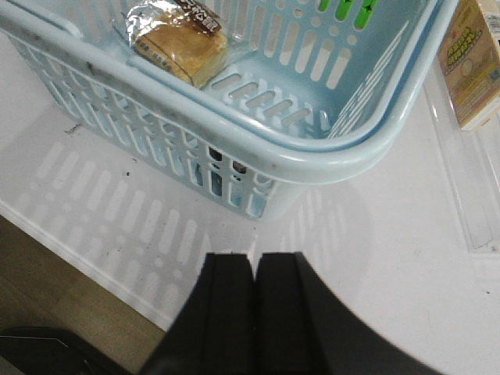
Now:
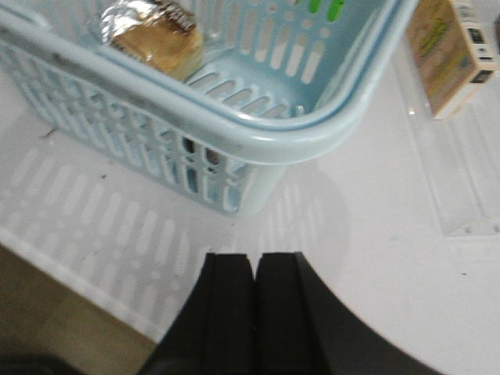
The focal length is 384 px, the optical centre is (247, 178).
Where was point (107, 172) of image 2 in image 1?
[131, 169]
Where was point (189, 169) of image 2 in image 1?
[214, 174]
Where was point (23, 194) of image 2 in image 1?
[48, 189]
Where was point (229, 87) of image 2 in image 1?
[252, 88]
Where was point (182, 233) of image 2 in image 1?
[201, 235]
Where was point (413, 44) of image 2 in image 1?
[441, 52]
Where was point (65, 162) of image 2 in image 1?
[89, 159]
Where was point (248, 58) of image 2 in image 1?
[272, 61]
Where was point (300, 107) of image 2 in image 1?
[324, 113]
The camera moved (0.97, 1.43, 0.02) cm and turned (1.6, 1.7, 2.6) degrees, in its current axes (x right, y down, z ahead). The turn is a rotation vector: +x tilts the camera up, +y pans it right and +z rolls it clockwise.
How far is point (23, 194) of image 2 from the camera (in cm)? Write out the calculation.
Match in image 1: (48, 189)
Lens distortion: small
Corrected for the turn = (48, 189) rotated by (-1.6, -1.7, -2.6) degrees = (34, 209)
Parallax in y = 209 − 194 = 15 px
Pixels from centre = 209 − 178 = 31 px
Depth = (focal length × move down − pixels from centre × move ahead) ÷ parallax = (384 × 1.43 − 31 × 0.02) ÷ 15 = (549.12 − 0.62) ÷ 15 = 548.5 ÷ 15 = 36.6 cm
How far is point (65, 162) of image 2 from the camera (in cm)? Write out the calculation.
Match in image 1: (89, 159)
Lens distortion: small
Corrected for the turn = (89, 159) rotated by (-1.6, -1.7, -2.6) degrees = (75, 177)
Parallax in y = 177 − 162 = 15 px
Pixels from centre = 177 − 178 = -1 px
Depth = (focal length × move down − pixels from centre × move ahead) ÷ parallax = (384 × 1.43 − (-1) × 0.02) ÷ 15 = (549.12 − (-0.02)) ÷ 15 = 549.14 ÷ 15 = 36.6 cm
